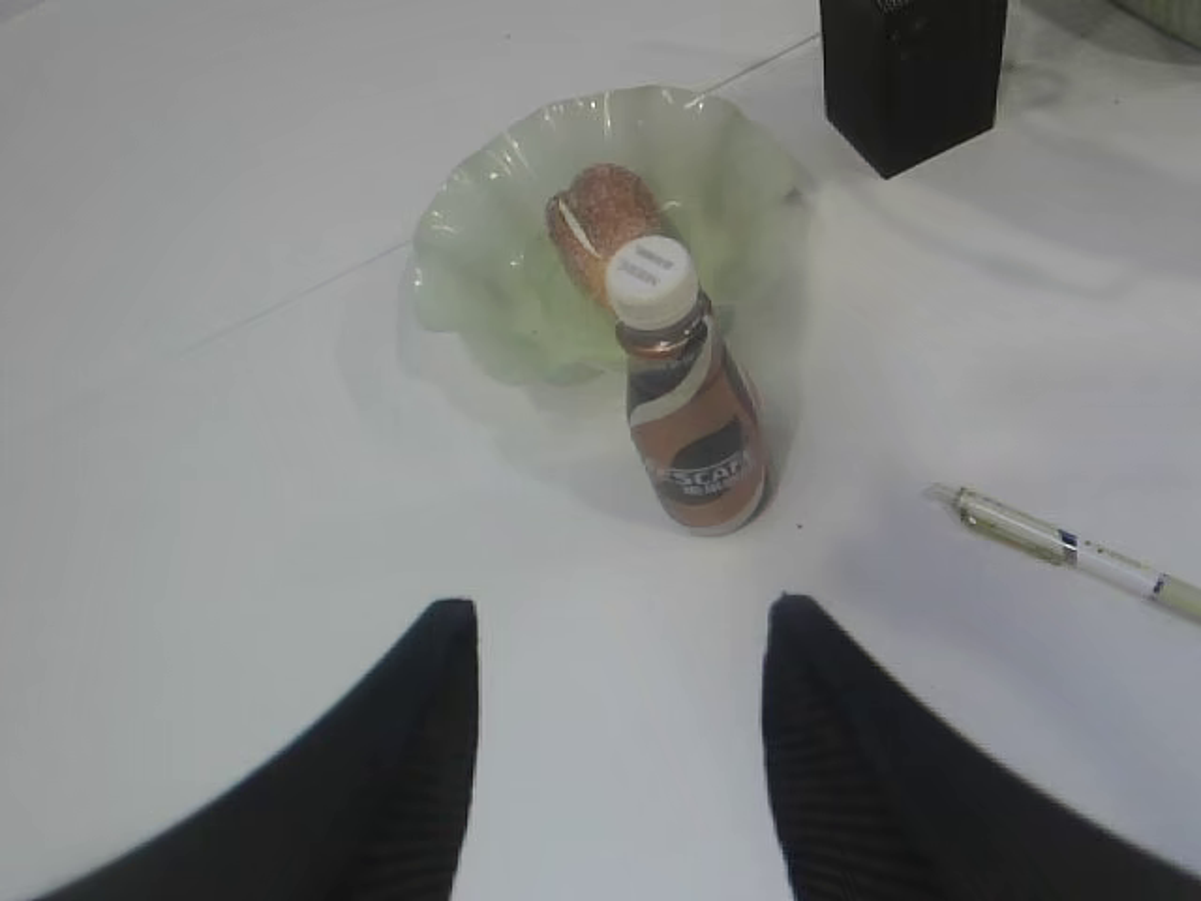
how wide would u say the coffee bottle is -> Probably around 4.9cm.
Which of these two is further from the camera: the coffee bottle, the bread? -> The bread is deeper.
